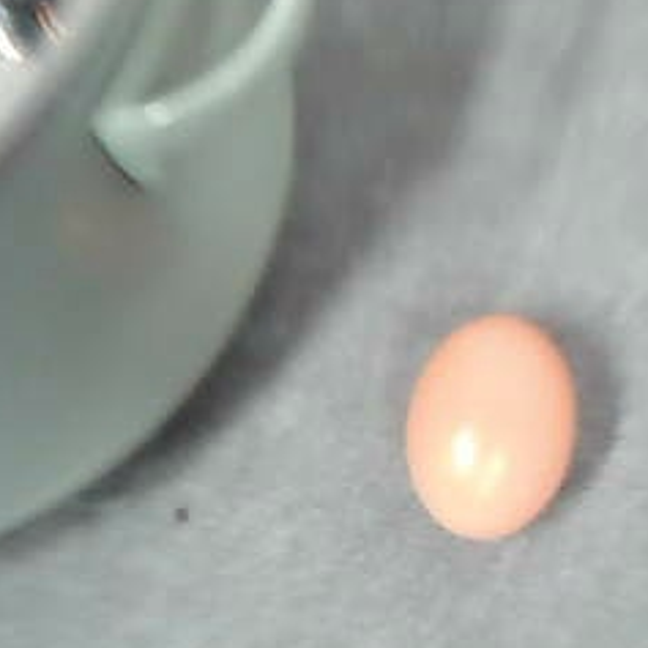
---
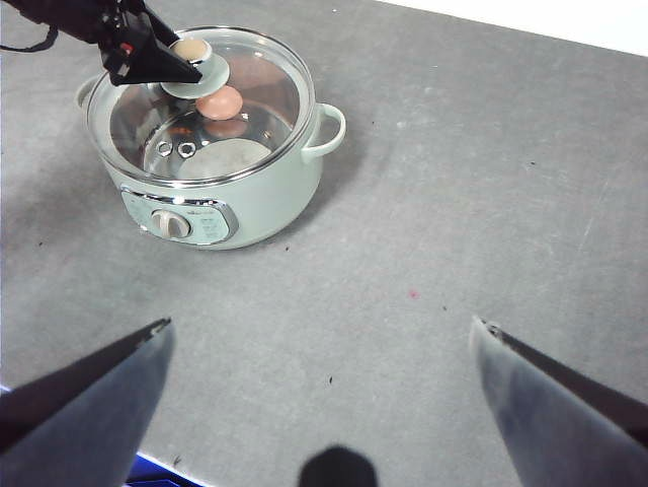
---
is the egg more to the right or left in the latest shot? Left.
